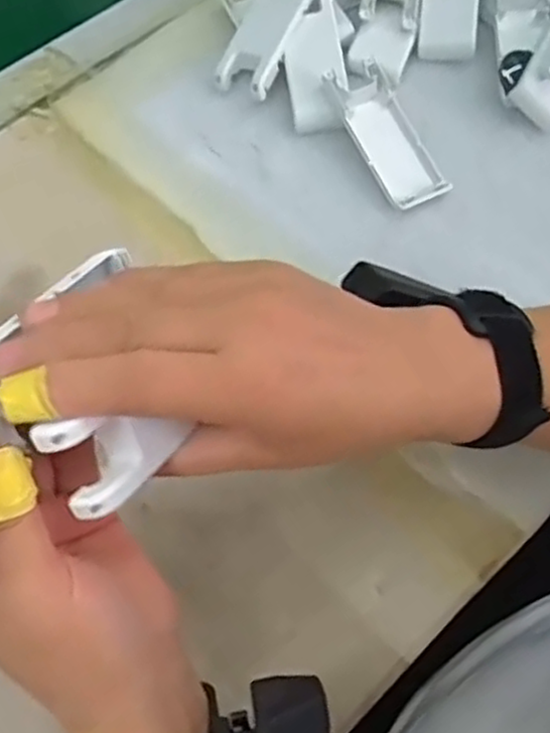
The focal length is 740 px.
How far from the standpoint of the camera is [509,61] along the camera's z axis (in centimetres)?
48.0

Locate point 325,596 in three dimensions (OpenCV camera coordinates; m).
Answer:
(0.027, 0.116, 0.378)

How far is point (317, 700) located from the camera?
29.1cm

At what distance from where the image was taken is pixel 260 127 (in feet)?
1.58

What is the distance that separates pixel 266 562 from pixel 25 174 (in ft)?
0.92

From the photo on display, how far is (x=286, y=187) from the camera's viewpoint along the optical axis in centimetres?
47.0

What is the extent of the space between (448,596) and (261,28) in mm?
371

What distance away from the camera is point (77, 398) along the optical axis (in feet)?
0.77

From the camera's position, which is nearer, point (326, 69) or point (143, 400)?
point (143, 400)

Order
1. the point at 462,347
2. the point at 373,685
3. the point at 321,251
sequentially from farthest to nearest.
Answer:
the point at 321,251, the point at 373,685, the point at 462,347

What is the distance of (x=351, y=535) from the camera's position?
1.268 feet

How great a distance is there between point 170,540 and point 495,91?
1.135 ft

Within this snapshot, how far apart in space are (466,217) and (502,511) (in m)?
0.19

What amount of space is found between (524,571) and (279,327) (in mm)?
364

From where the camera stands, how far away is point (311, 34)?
47.6 cm

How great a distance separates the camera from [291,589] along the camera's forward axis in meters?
0.38

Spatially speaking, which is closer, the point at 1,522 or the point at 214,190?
the point at 1,522

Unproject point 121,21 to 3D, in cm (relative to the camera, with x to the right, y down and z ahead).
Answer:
(-10.4, -23.8, 51.7)

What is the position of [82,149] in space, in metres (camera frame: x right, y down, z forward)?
(-0.120, -0.138, 0.478)

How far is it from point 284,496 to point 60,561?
0.15 meters

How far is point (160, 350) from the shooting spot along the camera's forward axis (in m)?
0.24

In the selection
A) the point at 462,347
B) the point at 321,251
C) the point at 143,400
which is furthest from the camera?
the point at 321,251

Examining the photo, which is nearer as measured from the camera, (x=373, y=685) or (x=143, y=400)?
(x=143, y=400)
